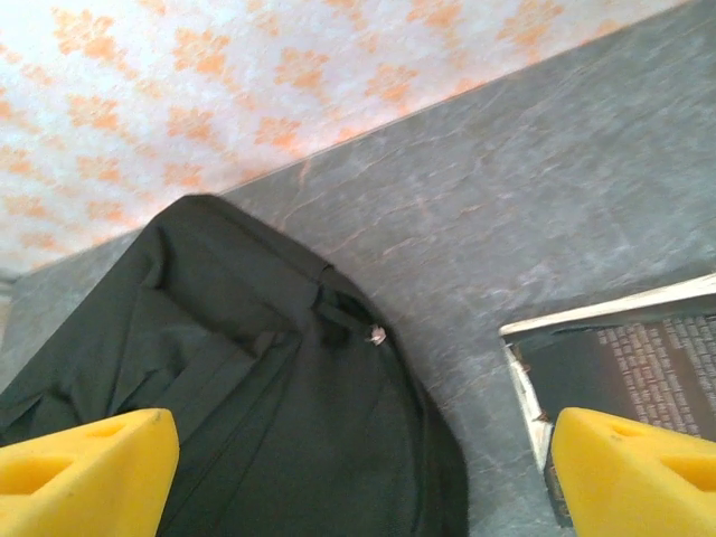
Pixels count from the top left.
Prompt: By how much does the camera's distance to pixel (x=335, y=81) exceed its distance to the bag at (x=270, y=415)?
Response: around 4.9 in

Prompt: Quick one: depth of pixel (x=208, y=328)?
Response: around 13.9 in

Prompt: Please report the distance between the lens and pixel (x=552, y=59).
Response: around 17.1 in

